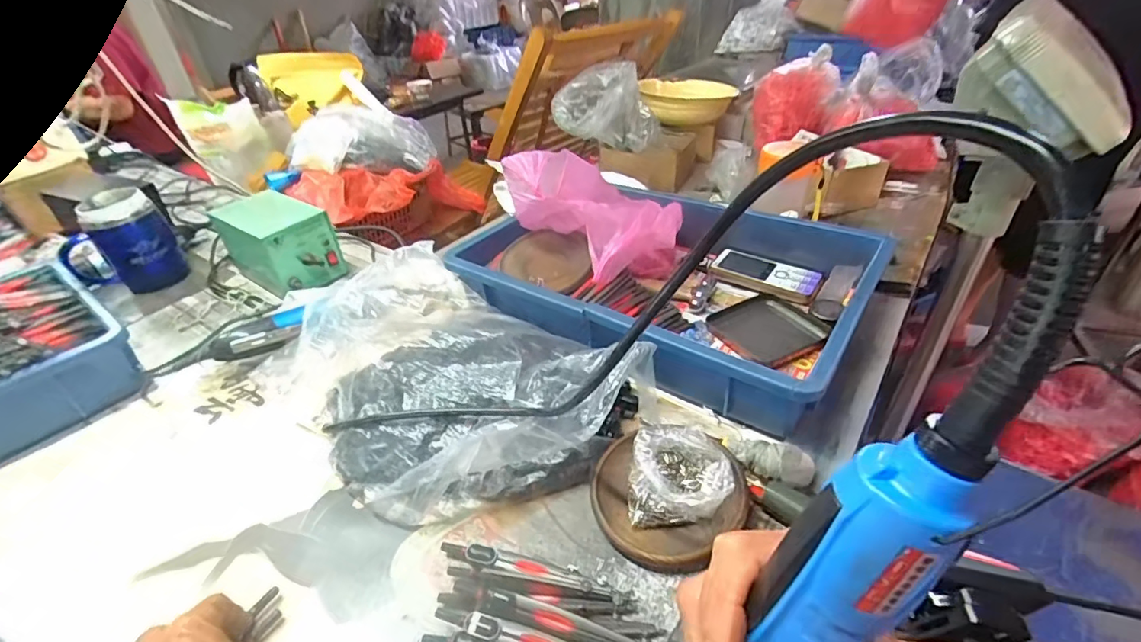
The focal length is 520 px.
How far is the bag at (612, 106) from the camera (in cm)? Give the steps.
Edges: (553, 120), (657, 120)
Actual size across the line of sight ~ 18.3 cm
Size in pixels = 657 - 553 = 104 px
Distance = focal length * actual size / size in pixels = 520 * 18.3 / 104 = 91.5 cm
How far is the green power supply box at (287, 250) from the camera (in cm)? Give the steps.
Edges: (232, 262), (334, 227)
Actual size across the line of sight ~ 15.1 cm
Size in pixels = sqrt((334 - 232)**2 + (262 - 227)**2) = 108 px
Distance = focal length * actual size / size in pixels = 520 * 15.1 / 108 = 72.7 cm
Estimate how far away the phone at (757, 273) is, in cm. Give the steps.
Edges: (711, 262), (817, 290)
Actual size across the line of sight ~ 13.5 cm
Size in pixels = sqrt((817 - 711)**2 + (290 - 262)**2) = 110 px
Distance = focal length * actual size / size in pixels = 520 * 13.5 / 110 = 63.8 cm
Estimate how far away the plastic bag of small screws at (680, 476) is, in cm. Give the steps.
Edges: (628, 476), (734, 476)
Actual size across the line of sight ~ 8.2 cm
Size in pixels = 734 - 628 = 106 px
Distance = focal length * actual size / size in pixels = 520 * 8.2 / 106 = 40.2 cm
